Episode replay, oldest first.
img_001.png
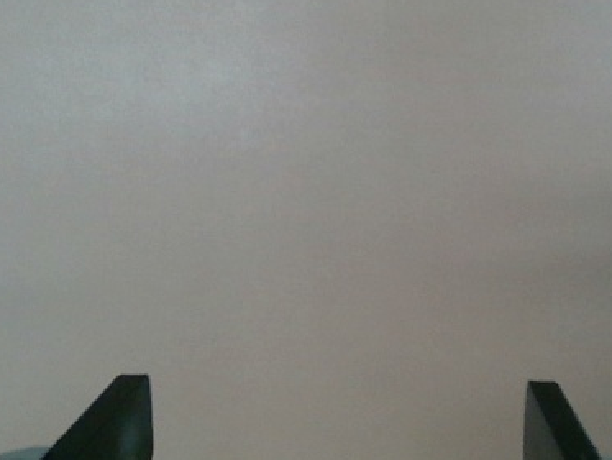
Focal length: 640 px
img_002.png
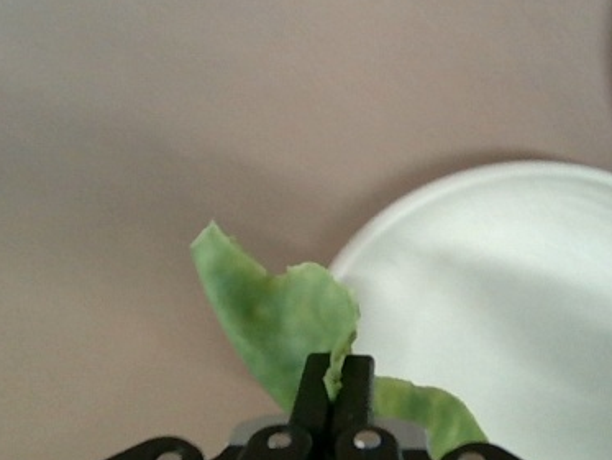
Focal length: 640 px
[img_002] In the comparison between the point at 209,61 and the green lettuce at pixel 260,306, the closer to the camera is the green lettuce at pixel 260,306.
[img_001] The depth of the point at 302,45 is 631 mm.
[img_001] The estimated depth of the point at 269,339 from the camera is 694 mm.
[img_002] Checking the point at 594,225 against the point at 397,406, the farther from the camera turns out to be the point at 594,225.
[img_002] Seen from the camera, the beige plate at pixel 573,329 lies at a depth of 279 mm.
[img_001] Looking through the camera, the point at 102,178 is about 685 mm away.
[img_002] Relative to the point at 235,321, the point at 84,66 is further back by 134 mm.
